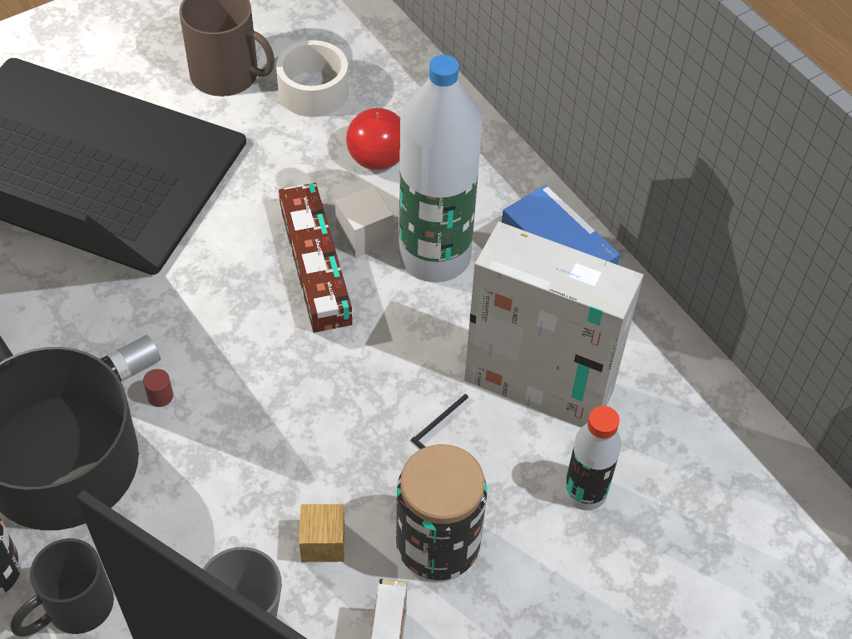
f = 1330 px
Tell me the distance between the camera and the mug at (66, 581). Give it in metres. Tell me briefly. Answer: Its depth is about 1.35 meters.
What's the as-the-crow-flies distance from the bottle at (438, 175) to the mug at (66, 581) in metres? Tell me briefly. Answer: Best guess: 0.57 meters.
Please give distance of pixel (250, 593) from pixel (746, 52). Give it in metres. Tell me briefly. Answer: approx 0.72 meters
